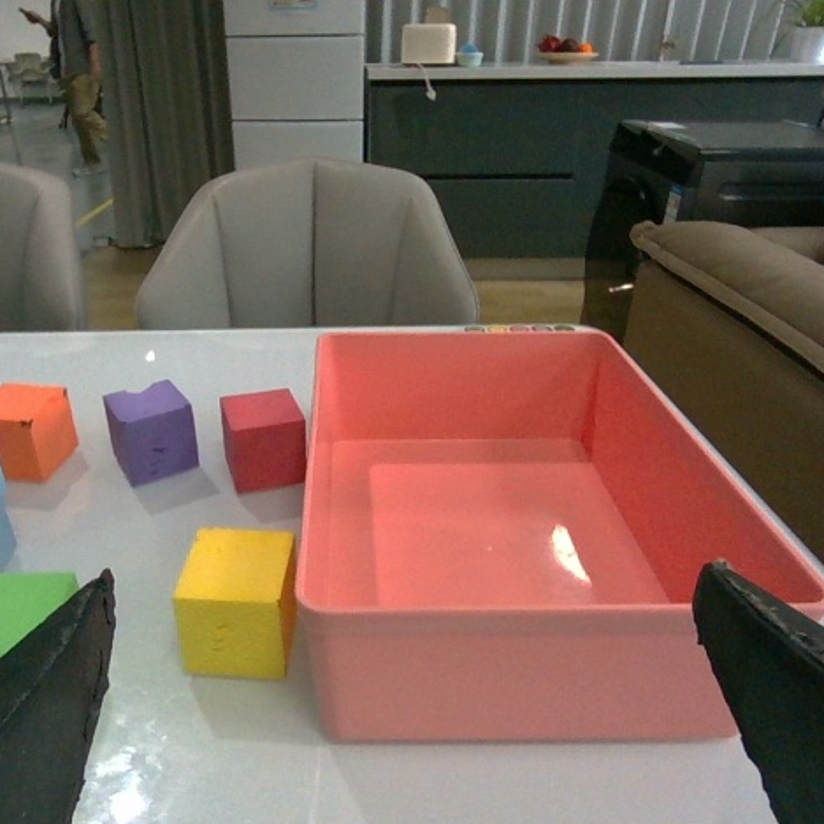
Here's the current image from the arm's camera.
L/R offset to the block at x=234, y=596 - left by 5 cm
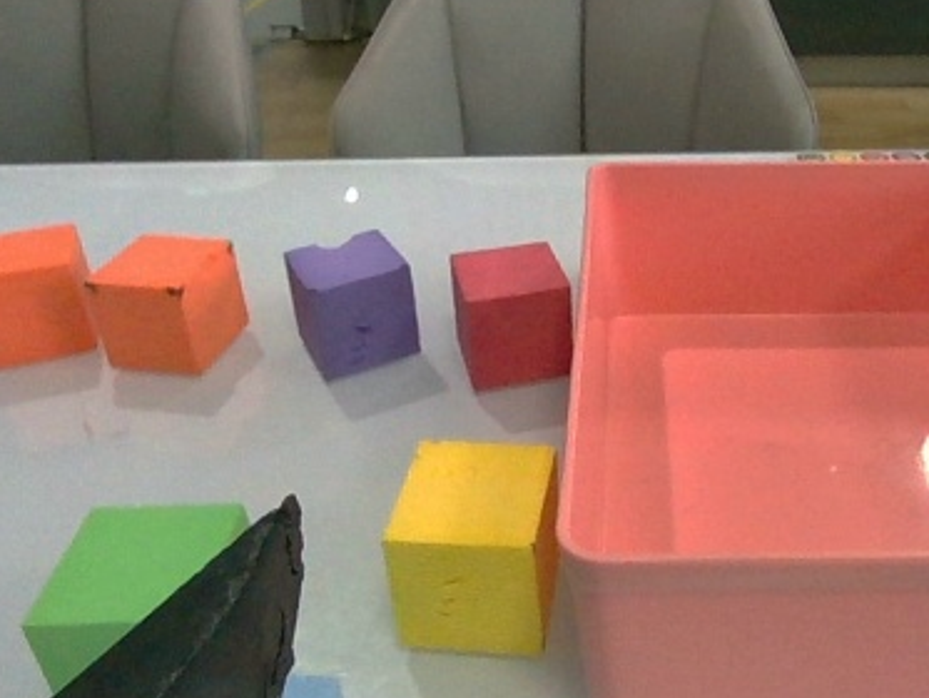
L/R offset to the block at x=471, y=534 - left by 5 cm
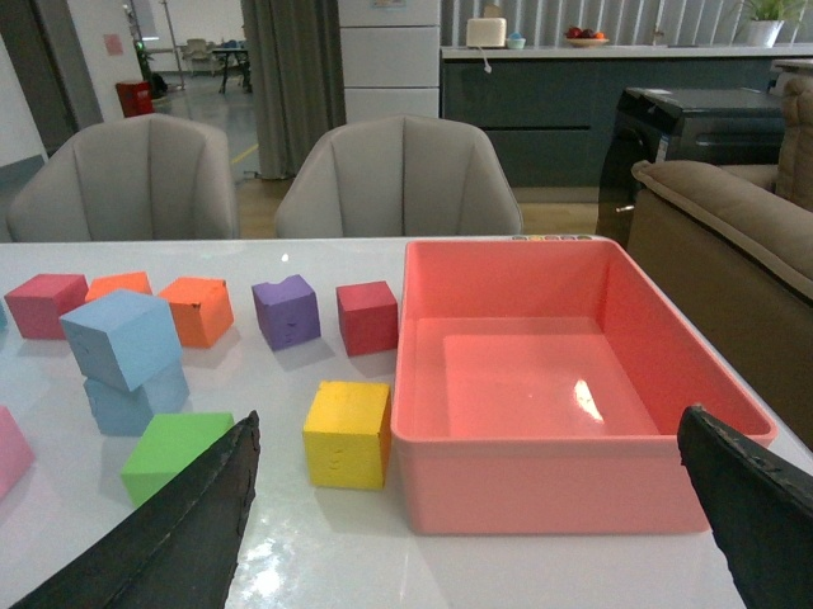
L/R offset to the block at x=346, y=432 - left by 5 cm
